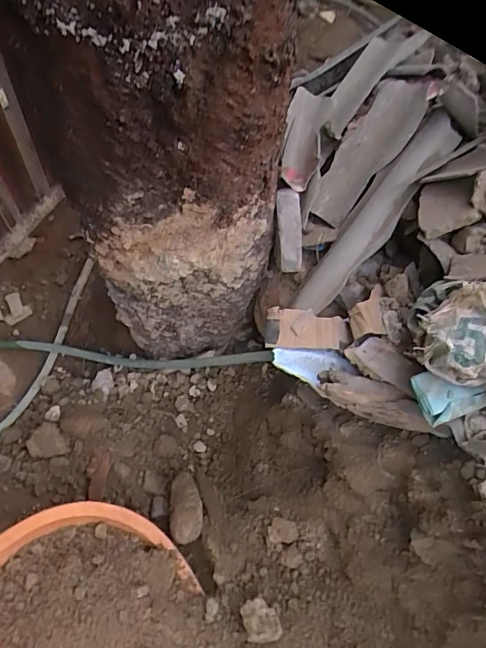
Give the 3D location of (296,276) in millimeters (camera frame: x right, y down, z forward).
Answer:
(89, -78, 782)

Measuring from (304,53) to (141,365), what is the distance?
1274 mm

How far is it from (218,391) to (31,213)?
617 mm

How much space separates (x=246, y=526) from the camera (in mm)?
826

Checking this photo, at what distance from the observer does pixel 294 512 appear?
2.599ft

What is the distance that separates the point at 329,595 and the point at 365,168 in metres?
0.661

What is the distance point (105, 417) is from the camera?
984 mm

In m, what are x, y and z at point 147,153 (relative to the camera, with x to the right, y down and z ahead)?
(-0.106, -0.190, 0.528)

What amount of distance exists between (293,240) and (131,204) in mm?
272

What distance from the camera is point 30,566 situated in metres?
0.779

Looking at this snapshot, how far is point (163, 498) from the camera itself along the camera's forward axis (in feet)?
3.064

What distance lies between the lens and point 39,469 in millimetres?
960

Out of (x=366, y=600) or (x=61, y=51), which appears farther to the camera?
(x=366, y=600)

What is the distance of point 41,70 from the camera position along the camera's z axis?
1.575 ft

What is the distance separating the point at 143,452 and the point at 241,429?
0.220 m

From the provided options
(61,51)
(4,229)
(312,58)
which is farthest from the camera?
(312,58)

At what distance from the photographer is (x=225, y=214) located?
2.121 ft

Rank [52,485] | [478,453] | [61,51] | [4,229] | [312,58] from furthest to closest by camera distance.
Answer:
[312,58], [4,229], [52,485], [478,453], [61,51]

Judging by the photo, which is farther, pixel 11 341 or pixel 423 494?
pixel 11 341

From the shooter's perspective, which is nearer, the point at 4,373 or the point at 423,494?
the point at 423,494

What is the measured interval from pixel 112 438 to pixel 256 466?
29.6cm

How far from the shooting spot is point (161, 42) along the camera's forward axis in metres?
0.419

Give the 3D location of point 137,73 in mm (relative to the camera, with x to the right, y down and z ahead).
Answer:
(-97, -231, 438)
